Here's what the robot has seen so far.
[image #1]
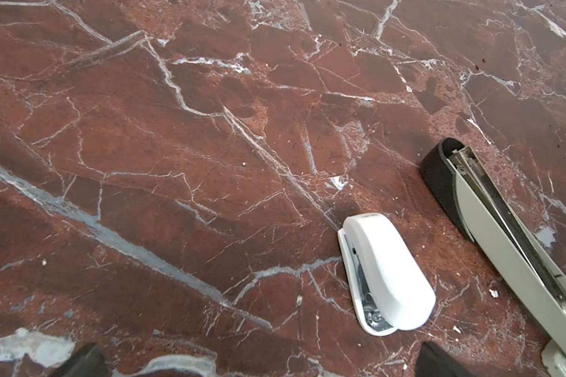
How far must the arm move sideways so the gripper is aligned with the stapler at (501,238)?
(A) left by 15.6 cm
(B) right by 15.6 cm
B
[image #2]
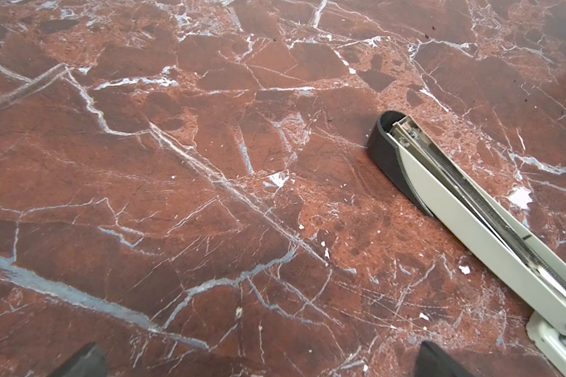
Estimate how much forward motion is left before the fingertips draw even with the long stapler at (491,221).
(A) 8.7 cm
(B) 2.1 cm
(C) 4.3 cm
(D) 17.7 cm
A
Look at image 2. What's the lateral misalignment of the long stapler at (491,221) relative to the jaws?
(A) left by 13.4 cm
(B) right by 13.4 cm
B
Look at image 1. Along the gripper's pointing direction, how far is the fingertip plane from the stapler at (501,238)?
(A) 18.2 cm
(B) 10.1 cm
B
